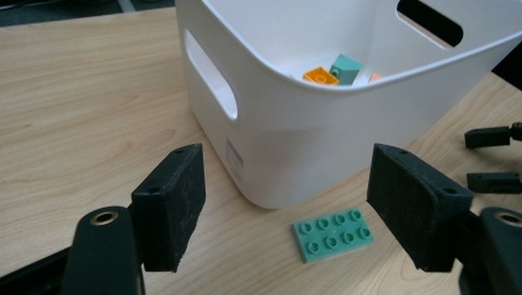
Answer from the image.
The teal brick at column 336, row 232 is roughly 30 millimeters across.
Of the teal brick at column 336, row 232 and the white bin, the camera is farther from the teal brick.
